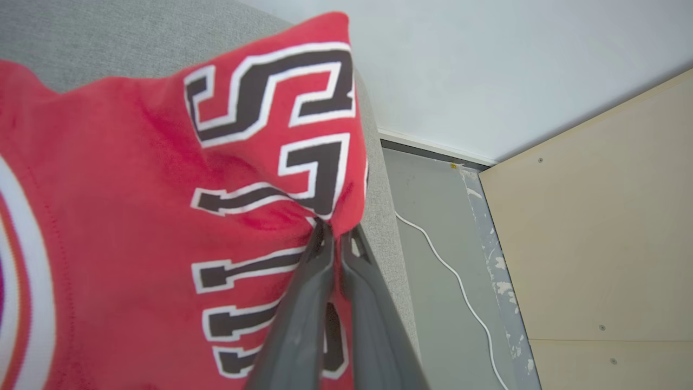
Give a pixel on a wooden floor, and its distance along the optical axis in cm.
I can't see the wooden floor here.
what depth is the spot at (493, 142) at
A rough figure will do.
Somewhere near 76 cm.
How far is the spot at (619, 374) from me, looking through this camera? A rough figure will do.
Close to 54 cm.
